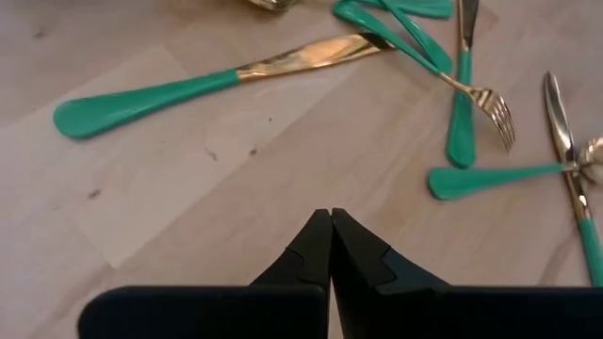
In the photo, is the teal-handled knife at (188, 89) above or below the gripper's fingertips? above
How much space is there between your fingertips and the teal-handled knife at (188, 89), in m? 0.117
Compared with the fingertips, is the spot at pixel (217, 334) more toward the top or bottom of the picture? bottom
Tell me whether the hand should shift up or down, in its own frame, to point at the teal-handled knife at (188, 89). up
